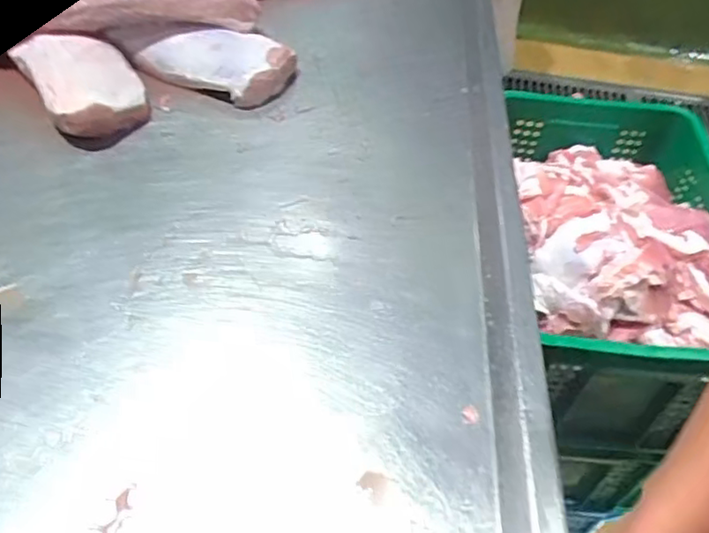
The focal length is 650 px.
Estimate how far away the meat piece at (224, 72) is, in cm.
96.3
